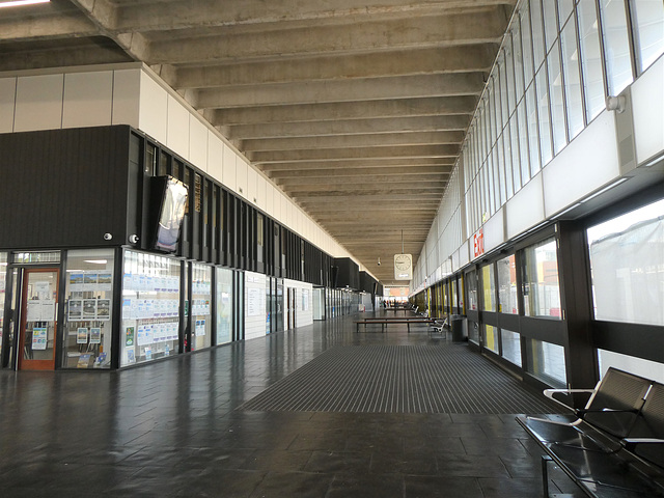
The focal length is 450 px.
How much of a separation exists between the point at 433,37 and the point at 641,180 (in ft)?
19.6

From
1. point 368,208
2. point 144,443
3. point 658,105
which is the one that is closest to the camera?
point 658,105

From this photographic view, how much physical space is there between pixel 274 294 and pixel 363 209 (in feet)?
26.5

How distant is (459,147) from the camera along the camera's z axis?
15344 millimetres

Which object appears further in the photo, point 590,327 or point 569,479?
point 590,327

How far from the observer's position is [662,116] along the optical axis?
2990 mm

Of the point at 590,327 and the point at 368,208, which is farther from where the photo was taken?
the point at 368,208

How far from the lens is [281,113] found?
1242 centimetres

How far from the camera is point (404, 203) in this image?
23734 mm

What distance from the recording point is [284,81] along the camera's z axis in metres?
10.2

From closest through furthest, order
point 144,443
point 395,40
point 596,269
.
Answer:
point 144,443 → point 596,269 → point 395,40

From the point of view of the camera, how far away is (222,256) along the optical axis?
506 inches

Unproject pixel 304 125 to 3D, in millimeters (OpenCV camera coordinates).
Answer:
(-819, -3692, 13266)

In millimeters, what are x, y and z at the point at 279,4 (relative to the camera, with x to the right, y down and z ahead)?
(-888, -4141, 7551)

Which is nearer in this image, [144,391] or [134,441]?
[134,441]

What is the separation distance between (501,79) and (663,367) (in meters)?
6.68

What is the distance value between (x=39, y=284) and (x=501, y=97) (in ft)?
33.1

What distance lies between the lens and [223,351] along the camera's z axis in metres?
12.0

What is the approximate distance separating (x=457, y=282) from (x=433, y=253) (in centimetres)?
1065

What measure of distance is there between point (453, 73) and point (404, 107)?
1.81 meters

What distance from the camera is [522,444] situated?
403 cm

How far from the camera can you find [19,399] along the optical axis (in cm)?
614

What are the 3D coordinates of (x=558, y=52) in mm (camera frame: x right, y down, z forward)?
(2827, -2452, 5555)
